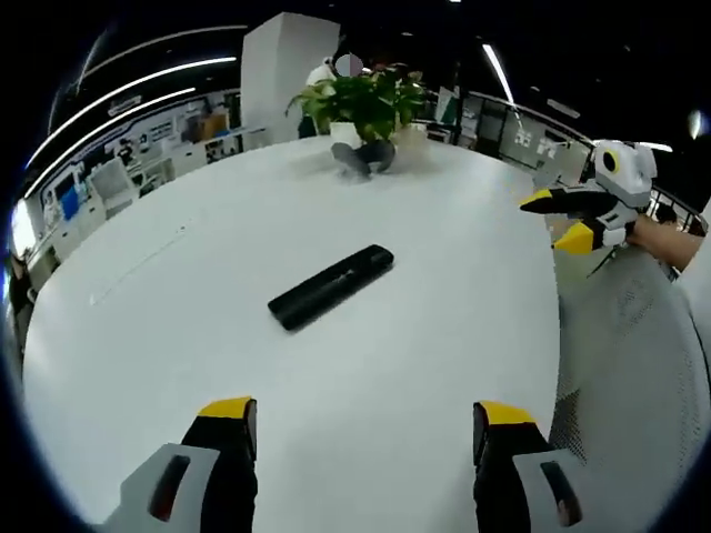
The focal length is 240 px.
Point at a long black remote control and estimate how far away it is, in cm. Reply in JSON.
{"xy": [331, 285], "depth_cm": 23.5}
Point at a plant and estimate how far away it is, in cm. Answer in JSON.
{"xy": [381, 102], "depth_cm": 45.0}
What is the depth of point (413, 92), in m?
0.462
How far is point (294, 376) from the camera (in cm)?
17.6
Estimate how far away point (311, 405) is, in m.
0.160
